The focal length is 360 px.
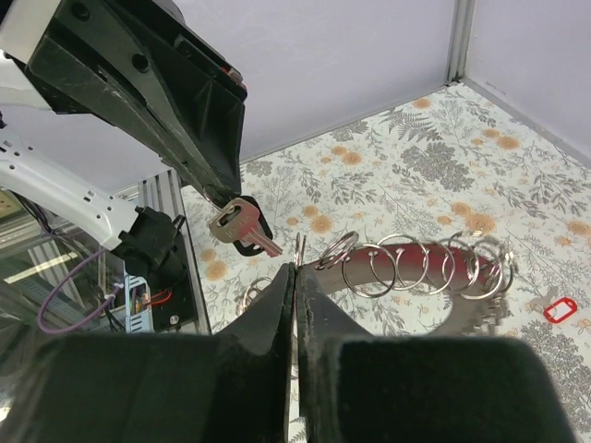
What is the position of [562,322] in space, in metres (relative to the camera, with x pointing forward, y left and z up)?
(0.471, -0.348, -0.128)

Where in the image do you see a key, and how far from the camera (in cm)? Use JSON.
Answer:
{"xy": [242, 229], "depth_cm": 18.7}

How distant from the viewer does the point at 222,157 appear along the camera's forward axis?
193 millimetres

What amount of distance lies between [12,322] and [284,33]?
752mm

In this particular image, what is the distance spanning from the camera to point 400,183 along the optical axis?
681mm

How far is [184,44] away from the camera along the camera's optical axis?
20.1 centimetres

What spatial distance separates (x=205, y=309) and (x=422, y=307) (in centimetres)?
33.5

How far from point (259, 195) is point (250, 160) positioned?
11.7 cm

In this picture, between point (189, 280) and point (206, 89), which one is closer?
point (206, 89)

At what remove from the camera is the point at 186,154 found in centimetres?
17.9

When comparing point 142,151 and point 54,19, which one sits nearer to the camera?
point 54,19

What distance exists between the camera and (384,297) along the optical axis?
21.28 inches

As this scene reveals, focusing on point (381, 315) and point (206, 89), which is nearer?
point (206, 89)

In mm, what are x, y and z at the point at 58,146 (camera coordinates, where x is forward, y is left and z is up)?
(710, 477, 158)

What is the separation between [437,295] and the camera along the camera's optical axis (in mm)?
527

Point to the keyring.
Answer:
(416, 268)

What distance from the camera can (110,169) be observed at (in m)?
0.782

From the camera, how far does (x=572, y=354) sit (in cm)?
44.5

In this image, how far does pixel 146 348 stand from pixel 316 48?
0.813 m
